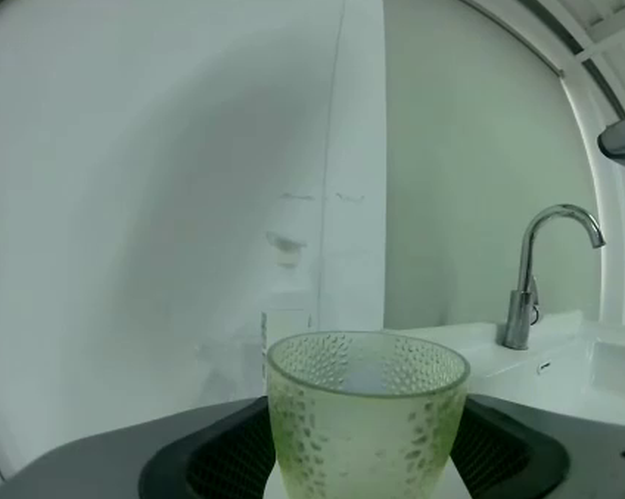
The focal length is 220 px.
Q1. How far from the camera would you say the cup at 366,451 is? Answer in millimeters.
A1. I'd say 68mm.

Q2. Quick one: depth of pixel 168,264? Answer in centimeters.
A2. About 28.4cm from the camera.

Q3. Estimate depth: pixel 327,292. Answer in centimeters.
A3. About 30.1cm from the camera.

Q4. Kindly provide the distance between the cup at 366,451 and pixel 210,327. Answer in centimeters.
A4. It's about 26.3cm.

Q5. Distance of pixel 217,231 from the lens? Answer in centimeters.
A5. Pixel 217,231 sits about 29.6cm away.

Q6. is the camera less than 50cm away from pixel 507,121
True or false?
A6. false

